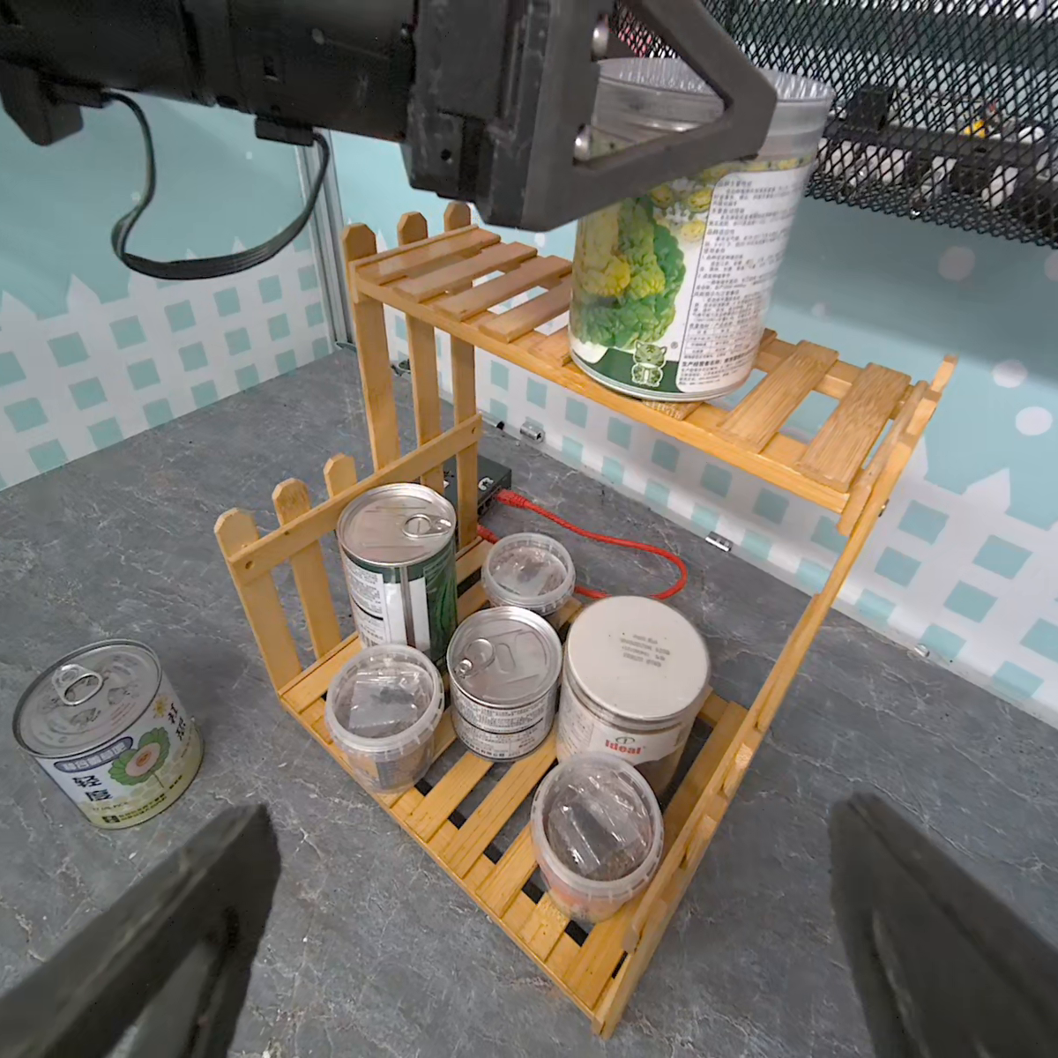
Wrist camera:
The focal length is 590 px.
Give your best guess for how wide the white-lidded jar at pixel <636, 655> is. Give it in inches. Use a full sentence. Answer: Edge to edge, the white-lidded jar at pixel <636, 655> spans 3 inches.
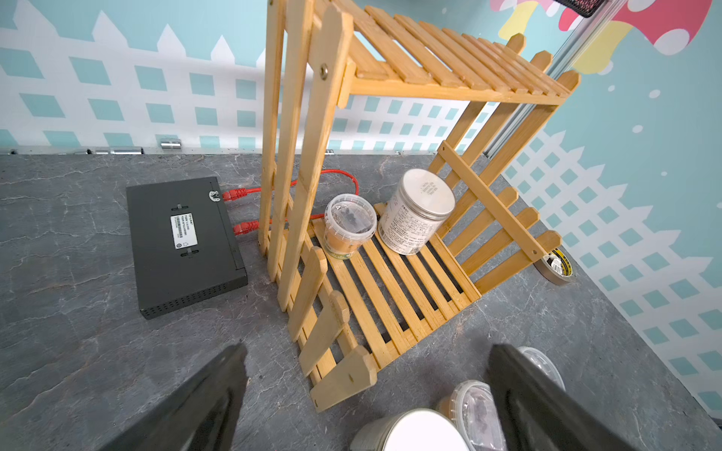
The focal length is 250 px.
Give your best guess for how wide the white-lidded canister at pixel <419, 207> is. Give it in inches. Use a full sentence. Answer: Edge to edge, the white-lidded canister at pixel <419, 207> spans 3 inches.
